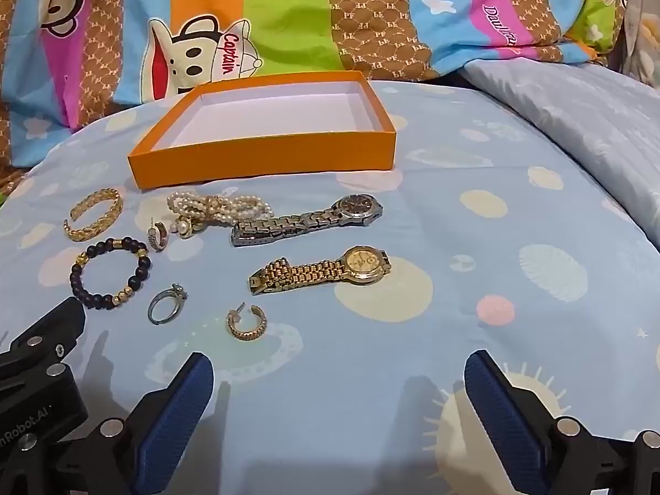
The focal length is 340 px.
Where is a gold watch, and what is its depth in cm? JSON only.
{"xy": [364, 265], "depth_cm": 17.6}
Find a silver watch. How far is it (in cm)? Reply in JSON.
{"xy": [355, 208], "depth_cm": 20.8}
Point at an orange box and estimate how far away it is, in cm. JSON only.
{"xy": [297, 121], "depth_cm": 32.6}
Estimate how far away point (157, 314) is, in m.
0.160
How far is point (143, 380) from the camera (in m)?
0.133
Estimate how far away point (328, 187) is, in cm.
23.5
